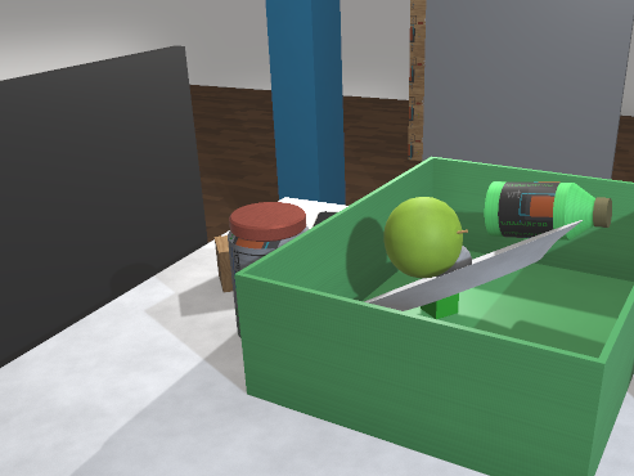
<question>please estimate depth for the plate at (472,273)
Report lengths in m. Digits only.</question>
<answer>0.571</answer>
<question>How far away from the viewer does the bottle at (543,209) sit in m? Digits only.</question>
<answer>0.712</answer>
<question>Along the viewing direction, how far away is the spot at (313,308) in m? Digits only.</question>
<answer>0.560</answer>
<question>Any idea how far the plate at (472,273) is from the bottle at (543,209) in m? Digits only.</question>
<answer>0.185</answer>
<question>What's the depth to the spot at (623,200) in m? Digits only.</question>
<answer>0.786</answer>
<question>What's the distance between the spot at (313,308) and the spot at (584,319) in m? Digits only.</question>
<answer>0.335</answer>
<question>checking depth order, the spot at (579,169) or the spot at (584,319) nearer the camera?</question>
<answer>spot at (584,319)</answer>
